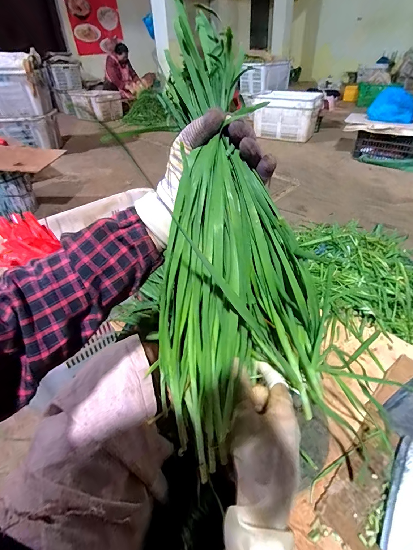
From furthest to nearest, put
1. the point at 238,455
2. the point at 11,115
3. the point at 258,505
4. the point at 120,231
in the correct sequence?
the point at 11,115 → the point at 120,231 → the point at 238,455 → the point at 258,505

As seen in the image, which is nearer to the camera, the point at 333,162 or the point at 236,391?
the point at 236,391

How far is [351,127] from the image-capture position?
1.864 meters

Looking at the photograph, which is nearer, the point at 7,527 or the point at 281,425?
the point at 281,425

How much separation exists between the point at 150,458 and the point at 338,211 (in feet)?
4.821

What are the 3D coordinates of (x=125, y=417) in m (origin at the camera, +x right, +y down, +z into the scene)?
(-0.112, 0.197, 0.445)

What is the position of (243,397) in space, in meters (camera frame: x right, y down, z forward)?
(0.037, 0.114, 0.291)

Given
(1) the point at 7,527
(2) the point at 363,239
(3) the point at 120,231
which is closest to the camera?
(3) the point at 120,231

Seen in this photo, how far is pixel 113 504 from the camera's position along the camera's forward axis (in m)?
0.405

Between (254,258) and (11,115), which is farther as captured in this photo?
(11,115)

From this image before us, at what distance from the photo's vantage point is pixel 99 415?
43.3 cm

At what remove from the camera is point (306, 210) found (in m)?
1.537

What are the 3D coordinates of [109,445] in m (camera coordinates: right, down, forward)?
(-0.128, 0.224, 0.429)

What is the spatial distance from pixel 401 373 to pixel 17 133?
2691 millimetres

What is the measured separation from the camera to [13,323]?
0.914 feet

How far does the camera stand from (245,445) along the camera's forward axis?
0.879ft

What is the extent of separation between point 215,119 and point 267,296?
0.181 m

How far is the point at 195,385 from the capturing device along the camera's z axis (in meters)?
0.275

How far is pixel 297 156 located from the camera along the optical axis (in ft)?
7.152

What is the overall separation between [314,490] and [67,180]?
2.096m

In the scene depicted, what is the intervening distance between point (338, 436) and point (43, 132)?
8.582 feet

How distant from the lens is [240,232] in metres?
0.270

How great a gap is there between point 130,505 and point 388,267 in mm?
728
